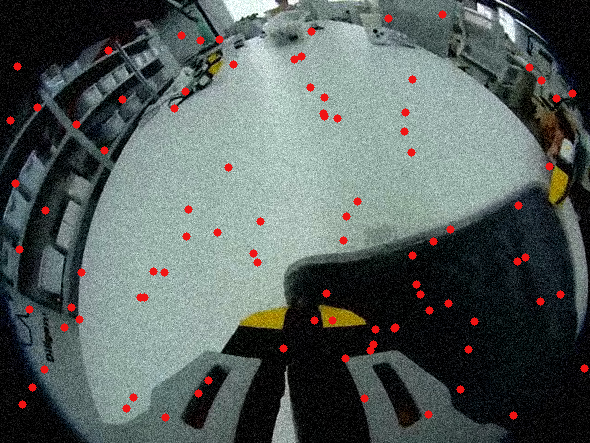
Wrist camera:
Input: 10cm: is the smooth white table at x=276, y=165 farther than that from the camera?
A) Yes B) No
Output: A
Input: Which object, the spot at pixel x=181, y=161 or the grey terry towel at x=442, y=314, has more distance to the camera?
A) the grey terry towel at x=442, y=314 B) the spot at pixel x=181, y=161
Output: B
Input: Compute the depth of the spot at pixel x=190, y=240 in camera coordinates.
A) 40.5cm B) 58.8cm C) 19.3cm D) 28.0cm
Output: C
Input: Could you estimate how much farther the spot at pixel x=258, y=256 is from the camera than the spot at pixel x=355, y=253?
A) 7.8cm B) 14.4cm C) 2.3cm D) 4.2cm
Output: C
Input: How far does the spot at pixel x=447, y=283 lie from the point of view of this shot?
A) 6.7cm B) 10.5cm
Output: B
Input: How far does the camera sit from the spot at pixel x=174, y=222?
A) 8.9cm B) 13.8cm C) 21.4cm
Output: C
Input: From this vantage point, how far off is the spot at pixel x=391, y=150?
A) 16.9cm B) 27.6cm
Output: A
